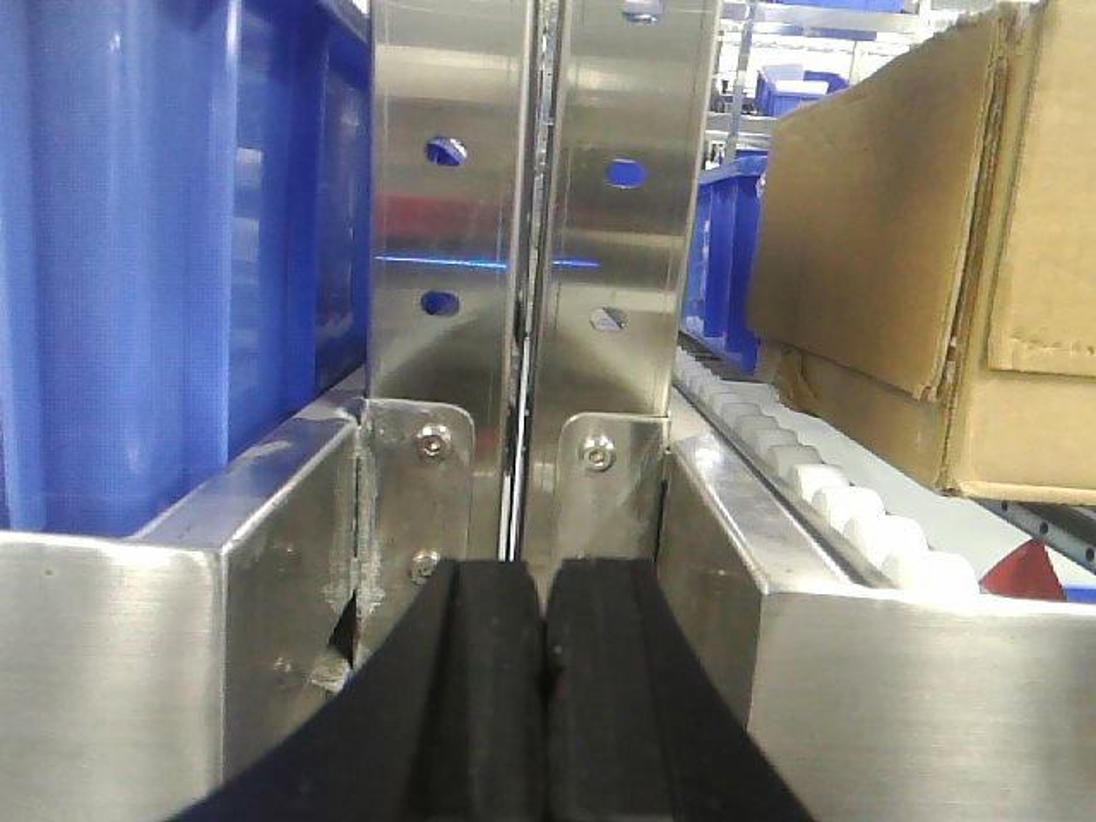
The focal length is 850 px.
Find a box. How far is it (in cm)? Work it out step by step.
Pixel: (922, 300)
Edge pixels: (923, 45), (923, 480)
Size in the image = 480 − 45 = 435 px
Physical size ≈ 18.7 cm
Distance from the camera = focal length × physical size / size in the image = 850 × 18.7 / 435 = 36.5 cm
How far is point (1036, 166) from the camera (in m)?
0.303
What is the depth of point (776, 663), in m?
0.168
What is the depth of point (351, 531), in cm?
30.0
